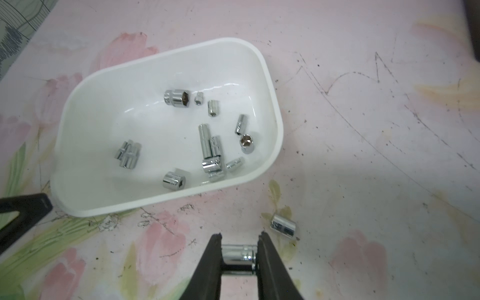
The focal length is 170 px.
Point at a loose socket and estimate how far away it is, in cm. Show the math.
Pixel: (283, 225)
Edge pixels: (271, 220), (295, 231)
Span in pixels = √((295 - 271)² + (231 - 220)²) = 26 px
True span ≈ 2.8 cm
Depth = focal length × true span / span in pixels = 170 × 2.8 / 26 = 18.3 cm
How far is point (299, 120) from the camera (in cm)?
23.0
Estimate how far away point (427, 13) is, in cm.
25.9
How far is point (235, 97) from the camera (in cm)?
25.0
